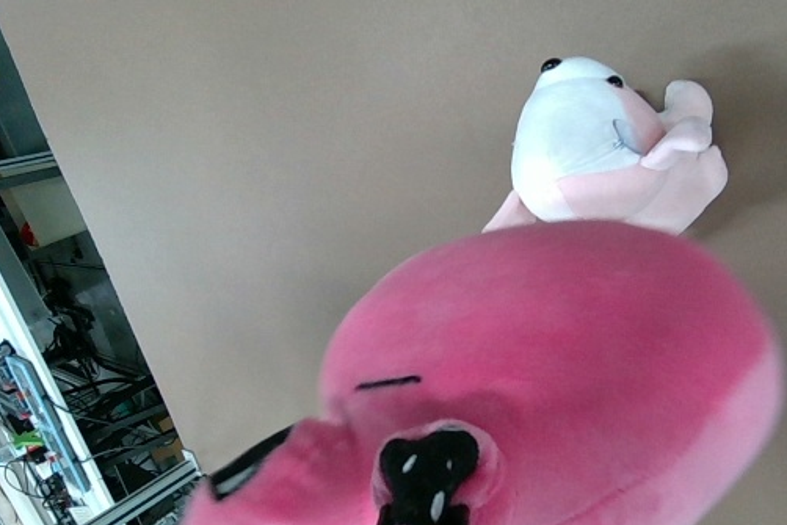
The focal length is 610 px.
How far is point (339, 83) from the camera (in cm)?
69.8
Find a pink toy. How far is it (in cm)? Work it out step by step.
Location: (598, 155)
Endpoints: (514, 143), (713, 147)
Span in the image = sqrt((713 - 514)^2 + (147 - 143)^2) = 199 px
Real span: about 12.2 cm
Distance = focal length * real span / span in the image = 610 * 12.2 / 199 = 37.4 cm
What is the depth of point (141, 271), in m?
1.269
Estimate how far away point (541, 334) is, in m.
0.191
